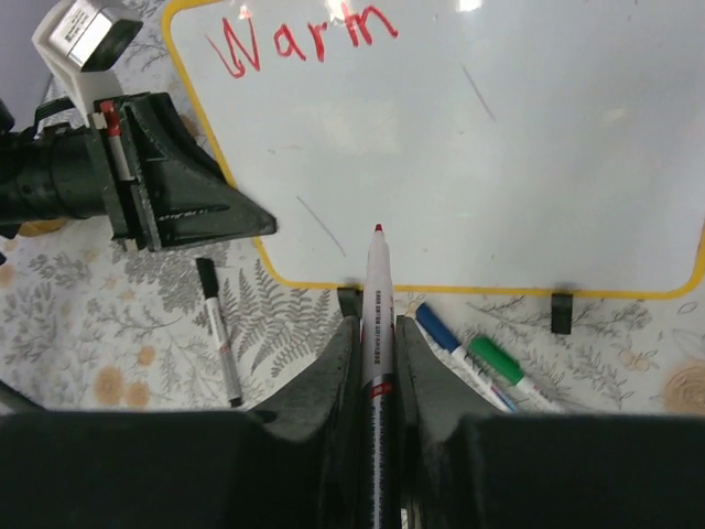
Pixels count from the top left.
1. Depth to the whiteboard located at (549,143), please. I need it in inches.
9.5 in.
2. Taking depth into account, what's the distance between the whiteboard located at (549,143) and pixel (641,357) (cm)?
16.2 cm.
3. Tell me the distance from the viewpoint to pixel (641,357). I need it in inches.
11.8 in.
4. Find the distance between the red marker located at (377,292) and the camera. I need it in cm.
14.8 cm.
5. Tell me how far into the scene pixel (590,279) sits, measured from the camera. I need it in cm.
28.2 cm.
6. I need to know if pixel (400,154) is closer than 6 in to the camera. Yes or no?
No.
